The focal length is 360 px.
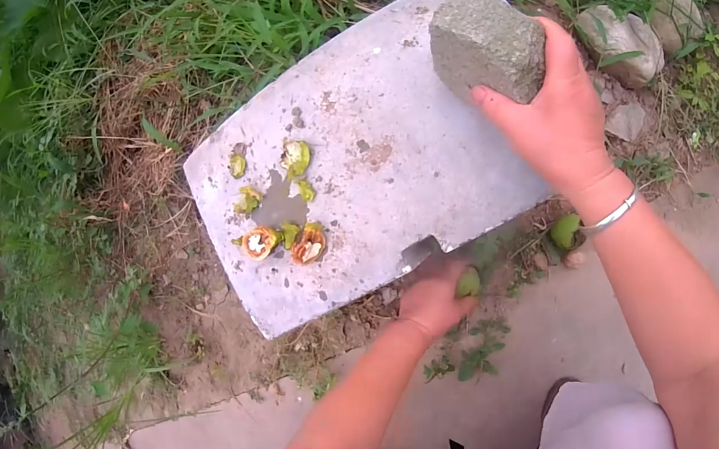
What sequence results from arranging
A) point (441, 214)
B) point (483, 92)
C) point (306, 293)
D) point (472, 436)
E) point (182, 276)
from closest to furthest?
point (483, 92) < point (441, 214) < point (306, 293) < point (472, 436) < point (182, 276)

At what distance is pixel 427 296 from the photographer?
409 millimetres

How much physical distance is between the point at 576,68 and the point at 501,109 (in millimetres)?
64

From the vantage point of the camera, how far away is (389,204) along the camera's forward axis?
33.6cm

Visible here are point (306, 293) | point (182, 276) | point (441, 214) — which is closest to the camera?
point (441, 214)

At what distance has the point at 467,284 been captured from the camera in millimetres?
435

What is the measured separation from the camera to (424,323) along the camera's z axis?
38.4cm

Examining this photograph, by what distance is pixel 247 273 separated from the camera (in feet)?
1.295

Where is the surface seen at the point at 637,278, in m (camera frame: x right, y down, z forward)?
(0.197, 0.033, 0.195)

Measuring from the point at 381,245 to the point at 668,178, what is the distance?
476 mm

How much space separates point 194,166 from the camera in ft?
1.375

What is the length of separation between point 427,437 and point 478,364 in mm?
177

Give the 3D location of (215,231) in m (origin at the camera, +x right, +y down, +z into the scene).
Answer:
(-0.175, 0.005, 0.407)

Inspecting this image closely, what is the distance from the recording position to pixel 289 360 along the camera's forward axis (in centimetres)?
61.8

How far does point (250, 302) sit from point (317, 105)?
0.764 feet

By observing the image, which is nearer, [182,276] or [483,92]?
[483,92]

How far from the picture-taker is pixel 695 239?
15.80 inches

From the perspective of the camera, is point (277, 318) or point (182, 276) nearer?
point (277, 318)

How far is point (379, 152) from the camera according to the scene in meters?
0.337

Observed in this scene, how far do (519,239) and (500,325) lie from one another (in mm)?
135

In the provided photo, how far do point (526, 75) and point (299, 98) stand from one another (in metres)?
0.238

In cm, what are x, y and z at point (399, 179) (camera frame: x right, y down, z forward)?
(3.7, -4.3, 33.2)
